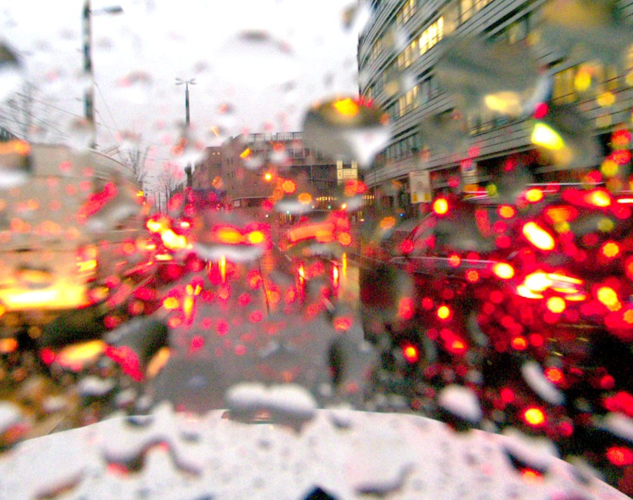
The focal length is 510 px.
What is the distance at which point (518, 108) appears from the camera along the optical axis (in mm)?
23100

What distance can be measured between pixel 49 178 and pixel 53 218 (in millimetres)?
485

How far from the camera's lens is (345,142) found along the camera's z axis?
55743 mm

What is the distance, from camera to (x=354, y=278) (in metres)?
57.0

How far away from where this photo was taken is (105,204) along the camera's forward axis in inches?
241

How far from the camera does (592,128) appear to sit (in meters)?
15.2

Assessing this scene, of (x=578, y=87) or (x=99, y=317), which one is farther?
(x=578, y=87)

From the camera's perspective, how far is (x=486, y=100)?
23.3 metres

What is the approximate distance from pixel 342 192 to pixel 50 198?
5134 cm

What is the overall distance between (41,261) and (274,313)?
3639 mm

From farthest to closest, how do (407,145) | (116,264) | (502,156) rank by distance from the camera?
(407,145), (502,156), (116,264)

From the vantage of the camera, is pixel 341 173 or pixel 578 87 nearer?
pixel 578 87

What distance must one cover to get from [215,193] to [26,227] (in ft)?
77.6

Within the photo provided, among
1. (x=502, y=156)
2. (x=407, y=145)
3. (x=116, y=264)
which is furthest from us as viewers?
(x=407, y=145)

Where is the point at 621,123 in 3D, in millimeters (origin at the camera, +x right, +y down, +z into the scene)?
(8198, -3462, 14892)

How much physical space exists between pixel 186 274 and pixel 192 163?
52.6ft

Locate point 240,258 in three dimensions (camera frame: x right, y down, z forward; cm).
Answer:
(-464, 46, 2941)

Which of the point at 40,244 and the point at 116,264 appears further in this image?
the point at 116,264

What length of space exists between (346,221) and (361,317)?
10359mm

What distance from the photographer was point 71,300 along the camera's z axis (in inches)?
229

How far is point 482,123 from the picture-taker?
23.6 metres

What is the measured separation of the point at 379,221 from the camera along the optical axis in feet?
107

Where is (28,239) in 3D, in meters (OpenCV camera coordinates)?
(-3.45, -0.12, 5.67)
